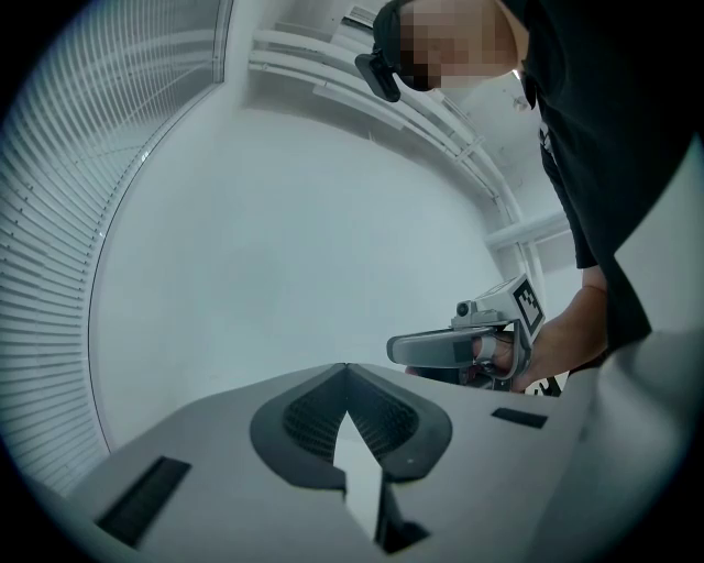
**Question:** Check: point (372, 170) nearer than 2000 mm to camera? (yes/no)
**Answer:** Yes.

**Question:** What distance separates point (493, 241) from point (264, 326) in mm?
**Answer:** Just about 2364 mm.

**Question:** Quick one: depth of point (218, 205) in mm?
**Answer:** It's about 578 mm away.

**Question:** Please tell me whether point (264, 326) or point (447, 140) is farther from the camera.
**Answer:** Point (447, 140) is farther.

